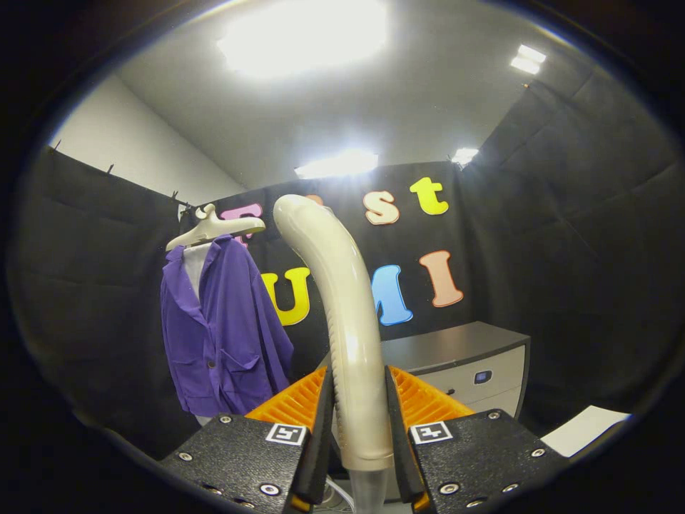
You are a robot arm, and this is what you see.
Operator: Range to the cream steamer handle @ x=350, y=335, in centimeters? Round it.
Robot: 12
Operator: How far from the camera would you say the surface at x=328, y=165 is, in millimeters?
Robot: 3176
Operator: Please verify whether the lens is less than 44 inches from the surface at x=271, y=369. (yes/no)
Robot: yes
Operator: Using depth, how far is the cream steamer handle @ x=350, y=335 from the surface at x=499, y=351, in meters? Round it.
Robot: 0.41
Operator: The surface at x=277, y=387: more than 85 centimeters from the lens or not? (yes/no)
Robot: no
